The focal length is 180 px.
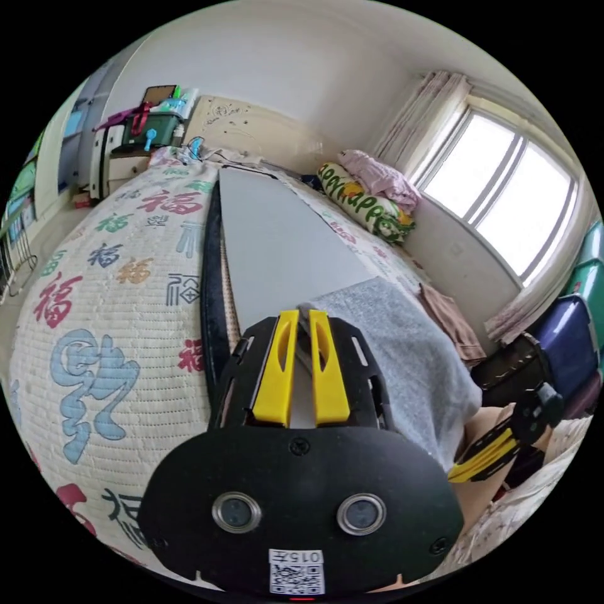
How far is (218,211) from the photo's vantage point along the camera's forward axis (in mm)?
471

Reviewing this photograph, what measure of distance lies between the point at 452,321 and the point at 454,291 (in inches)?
30.00

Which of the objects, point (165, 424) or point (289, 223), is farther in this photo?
point (289, 223)

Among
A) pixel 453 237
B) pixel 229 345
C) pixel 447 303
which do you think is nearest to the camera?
pixel 229 345

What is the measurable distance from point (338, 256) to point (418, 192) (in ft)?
4.640

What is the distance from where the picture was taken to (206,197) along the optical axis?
53.4 centimetres

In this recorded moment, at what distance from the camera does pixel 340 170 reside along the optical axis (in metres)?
1.436

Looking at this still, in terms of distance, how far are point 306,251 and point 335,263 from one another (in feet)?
0.317

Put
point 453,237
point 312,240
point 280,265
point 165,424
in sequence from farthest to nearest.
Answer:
point 453,237 → point 312,240 → point 280,265 → point 165,424

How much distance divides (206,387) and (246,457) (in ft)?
0.656

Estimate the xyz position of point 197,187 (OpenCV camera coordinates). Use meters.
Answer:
(-0.460, -0.513, 0.563)

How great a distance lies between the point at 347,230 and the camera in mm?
956

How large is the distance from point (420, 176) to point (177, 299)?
94.90 inches

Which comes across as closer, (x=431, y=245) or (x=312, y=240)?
(x=312, y=240)

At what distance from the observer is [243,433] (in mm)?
49

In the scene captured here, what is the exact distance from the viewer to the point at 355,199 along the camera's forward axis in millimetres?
1260

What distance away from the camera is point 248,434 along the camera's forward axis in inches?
1.93

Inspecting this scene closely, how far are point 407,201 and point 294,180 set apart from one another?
1.090 meters

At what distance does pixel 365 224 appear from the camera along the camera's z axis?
1.266 metres

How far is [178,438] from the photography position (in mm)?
139

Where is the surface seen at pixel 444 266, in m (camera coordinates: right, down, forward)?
(1.219, -0.364, 1.242)

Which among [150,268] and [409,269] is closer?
[150,268]

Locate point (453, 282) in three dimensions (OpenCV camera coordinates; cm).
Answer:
(125.7, -22.0, 118.2)
